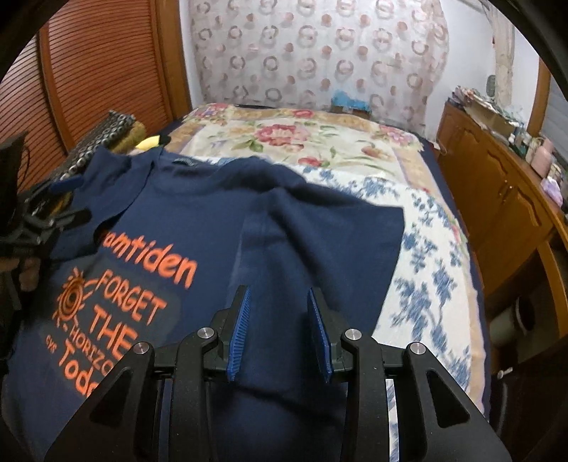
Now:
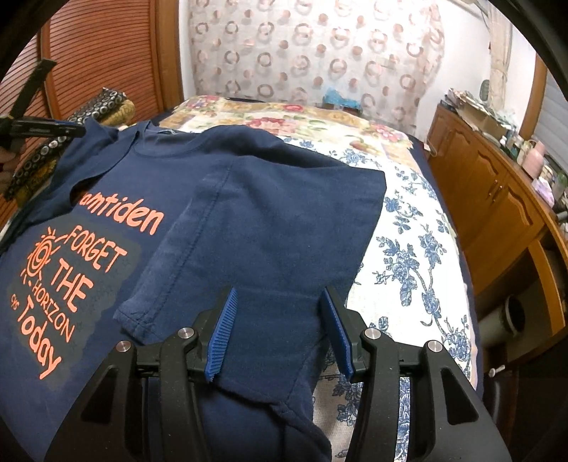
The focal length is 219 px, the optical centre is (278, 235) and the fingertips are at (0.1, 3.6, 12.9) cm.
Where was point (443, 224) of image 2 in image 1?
[456, 257]
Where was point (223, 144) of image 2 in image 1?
[243, 181]
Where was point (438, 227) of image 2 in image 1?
[451, 260]
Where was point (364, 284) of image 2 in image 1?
[383, 326]
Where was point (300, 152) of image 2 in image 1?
[323, 191]
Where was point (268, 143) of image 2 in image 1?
[289, 182]
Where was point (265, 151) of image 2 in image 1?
[286, 189]
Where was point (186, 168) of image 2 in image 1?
[209, 209]
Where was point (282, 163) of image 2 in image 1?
[304, 202]
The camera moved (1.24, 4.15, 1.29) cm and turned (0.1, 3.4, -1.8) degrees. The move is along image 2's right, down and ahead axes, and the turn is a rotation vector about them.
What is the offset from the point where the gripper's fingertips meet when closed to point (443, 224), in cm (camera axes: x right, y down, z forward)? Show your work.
Same point in image 1: (456, 257)
Lens distortion: too large to triangulate
Depth by eye ≈ 18.0 cm
Right of the camera ≈ 17.3 cm
Down from the camera ≈ -1.1 cm
From the fingertips = (right, down, depth) − fingertips = (17.3, -1.1, 18.0) − (0.1, 3.6, 12.9) = (17.2, -4.7, 5.1) cm
If I closed now, would that point be between the fingertips? no
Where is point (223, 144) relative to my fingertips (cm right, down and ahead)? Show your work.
Same point in image 1: (243, 181)
Lens distortion: too large to triangulate
Depth by eye ≈ 23.1 cm
Right of the camera ≈ -6.4 cm
Down from the camera ≈ -10.5 cm
From the fingertips = (right, down, depth) − fingertips = (-6.4, -10.5, 23.1) − (0.1, 3.6, 12.9) = (-6.5, -14.1, 10.2) cm
If I closed now, would that point be between the fingertips? no
